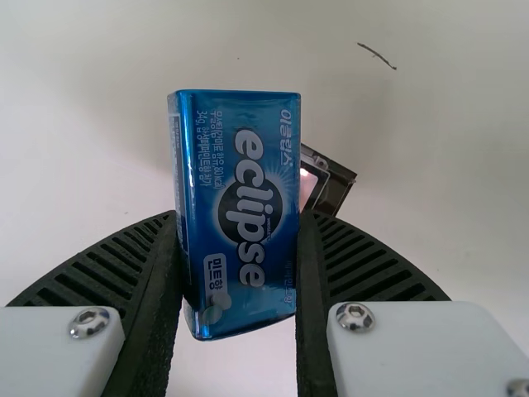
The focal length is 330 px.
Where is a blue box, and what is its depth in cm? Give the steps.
Position in the image: (234, 138)
Opposite edges: (234, 91), (234, 334)
Size in pixels = 334 - 91 = 243 px
Real size: about 7.2 cm
Depth = focal length * real size / size in pixels = 330 * 7.2 / 243 = 9.8 cm
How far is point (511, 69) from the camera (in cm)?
16.0
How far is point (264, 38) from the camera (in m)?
0.167
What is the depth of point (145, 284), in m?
0.079
